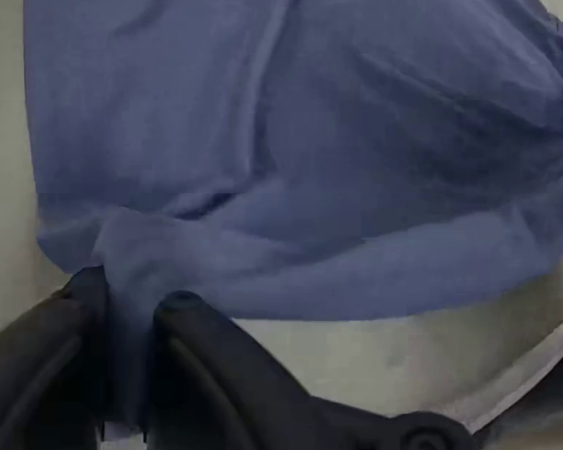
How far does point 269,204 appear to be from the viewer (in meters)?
0.25

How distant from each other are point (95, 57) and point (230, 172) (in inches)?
5.00

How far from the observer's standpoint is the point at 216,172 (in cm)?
24.2

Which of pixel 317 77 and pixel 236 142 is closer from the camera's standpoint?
pixel 236 142

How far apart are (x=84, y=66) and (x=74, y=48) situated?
0.065 feet

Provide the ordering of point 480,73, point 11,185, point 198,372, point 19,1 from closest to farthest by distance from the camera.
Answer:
point 198,372
point 11,185
point 19,1
point 480,73

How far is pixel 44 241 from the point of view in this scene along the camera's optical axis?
0.19 m

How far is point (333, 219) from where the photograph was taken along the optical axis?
0.25m

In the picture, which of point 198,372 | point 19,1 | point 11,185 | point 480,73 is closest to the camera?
point 198,372

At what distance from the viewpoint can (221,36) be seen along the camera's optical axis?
0.29m

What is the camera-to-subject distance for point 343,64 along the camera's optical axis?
306 mm

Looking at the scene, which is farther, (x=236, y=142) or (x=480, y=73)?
(x=480, y=73)

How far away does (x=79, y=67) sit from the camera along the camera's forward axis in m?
0.24

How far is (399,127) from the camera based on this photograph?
0.29m

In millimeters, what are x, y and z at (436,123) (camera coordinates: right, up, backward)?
(120, 67, -300)

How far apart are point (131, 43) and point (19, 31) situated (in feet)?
0.29

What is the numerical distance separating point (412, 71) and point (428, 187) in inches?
4.25

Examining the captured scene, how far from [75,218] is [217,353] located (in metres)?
0.15

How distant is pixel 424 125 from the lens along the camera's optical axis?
11.70 inches

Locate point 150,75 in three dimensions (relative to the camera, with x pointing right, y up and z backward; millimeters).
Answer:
(-87, 101, -255)

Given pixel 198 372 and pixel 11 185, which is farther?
pixel 11 185

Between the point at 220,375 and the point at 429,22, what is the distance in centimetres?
38.5

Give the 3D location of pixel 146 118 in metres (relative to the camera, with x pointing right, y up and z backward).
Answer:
(-0.084, 0.066, -0.242)
